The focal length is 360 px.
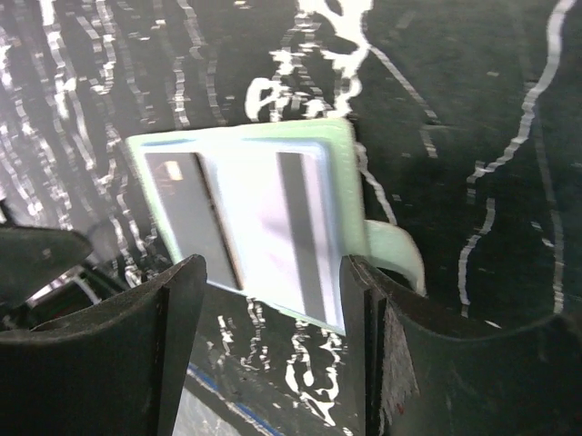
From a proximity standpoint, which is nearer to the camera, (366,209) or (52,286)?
(366,209)

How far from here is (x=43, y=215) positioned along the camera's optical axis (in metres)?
0.466

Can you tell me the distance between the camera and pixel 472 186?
0.114m

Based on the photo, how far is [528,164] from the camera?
10.1cm

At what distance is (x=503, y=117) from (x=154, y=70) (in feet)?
0.550

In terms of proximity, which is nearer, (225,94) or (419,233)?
(419,233)

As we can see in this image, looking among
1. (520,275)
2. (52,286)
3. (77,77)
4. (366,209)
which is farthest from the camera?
(52,286)

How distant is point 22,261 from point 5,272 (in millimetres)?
14

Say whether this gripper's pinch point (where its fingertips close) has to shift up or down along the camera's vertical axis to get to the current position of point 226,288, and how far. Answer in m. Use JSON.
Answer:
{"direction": "down", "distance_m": 0.024}

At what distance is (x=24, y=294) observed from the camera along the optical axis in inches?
8.24

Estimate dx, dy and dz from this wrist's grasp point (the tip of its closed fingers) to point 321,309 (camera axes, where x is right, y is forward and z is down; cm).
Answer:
(2.2, 2.3, 2.6)

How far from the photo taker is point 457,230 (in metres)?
0.123

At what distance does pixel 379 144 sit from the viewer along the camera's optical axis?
128mm

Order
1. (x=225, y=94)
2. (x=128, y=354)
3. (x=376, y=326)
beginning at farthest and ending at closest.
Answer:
(x=225, y=94) → (x=376, y=326) → (x=128, y=354)

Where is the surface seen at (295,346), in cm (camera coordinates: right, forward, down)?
(0.2, 22.1, 7.7)

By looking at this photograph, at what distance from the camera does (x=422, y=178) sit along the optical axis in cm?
12.3

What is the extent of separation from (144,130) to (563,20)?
0.678 feet

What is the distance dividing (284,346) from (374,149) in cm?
15.0

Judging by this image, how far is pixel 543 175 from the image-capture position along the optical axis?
100mm

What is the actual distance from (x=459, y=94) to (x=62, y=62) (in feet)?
0.871

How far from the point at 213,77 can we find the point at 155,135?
0.218 ft

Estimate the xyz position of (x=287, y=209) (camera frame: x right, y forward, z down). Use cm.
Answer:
(-0.2, 16.0, -0.5)

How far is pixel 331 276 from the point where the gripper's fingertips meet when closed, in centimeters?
2.9

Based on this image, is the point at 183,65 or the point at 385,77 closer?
the point at 385,77

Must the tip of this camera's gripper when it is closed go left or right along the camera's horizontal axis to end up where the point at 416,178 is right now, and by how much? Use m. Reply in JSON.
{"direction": "right", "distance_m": 0.052}

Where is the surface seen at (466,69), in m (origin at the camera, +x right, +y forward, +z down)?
(0.050, 0.101, -0.043)

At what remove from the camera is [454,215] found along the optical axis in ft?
0.399
